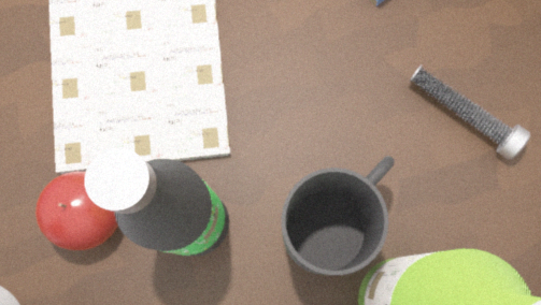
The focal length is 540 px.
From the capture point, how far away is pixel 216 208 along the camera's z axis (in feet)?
1.318

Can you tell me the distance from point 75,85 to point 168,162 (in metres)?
0.209

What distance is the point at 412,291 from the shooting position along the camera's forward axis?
28.9 cm

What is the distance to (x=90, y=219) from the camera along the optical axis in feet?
1.444

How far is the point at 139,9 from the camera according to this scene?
527 mm

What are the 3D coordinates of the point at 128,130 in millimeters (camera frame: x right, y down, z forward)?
(-127, -19, 501)

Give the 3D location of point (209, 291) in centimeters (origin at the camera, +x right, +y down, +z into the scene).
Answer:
(-5.3, 12.3, 47.8)

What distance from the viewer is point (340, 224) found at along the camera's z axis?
48.3 cm

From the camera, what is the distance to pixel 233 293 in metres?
0.477

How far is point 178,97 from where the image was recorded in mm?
507

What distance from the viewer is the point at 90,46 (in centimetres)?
52.0

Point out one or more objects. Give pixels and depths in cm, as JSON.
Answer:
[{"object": "mug", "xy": [336, 219], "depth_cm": 48.4}, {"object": "bolt", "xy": [474, 115], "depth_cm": 48.4}, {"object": "bottle", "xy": [158, 202], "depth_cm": 29.5}]
